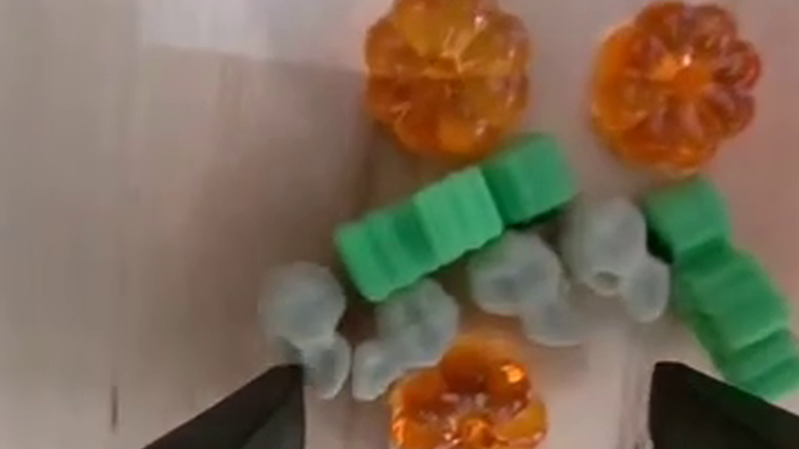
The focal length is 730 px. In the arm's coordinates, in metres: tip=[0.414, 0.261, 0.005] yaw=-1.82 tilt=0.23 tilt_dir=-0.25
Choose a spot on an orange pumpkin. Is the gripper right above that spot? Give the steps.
Orange pumpkin: at (466, 420)
Spot straight below the gripper: (490, 388)
Offset right in the picture: about -0.004 m
Offset up in the picture: about -0.005 m
Picture right, in the arm's axes = (cos(yaw), sin(yaw)) = (cos(-1.82), sin(-1.82)) = (-0.247, -0.969)
Picture up, in the arm's axes = (-sin(yaw), cos(yaw)) = (0.969, -0.247)
Move = offset right * picture right + offset up * picture up = -0.004 * (-0.247, -0.969) + (-0.005) * (0.969, -0.247) = (-0.004, 0.005) m
Goal = tip + move = (0.414, 0.261) + (-0.004, 0.005) = (0.410, 0.266) m
Distance to move = sqrt((-0.004)^2 + 0.005^2) = 0.006 m
Lined up (within 0.02 m)? 0.006 < 0.02, so yes
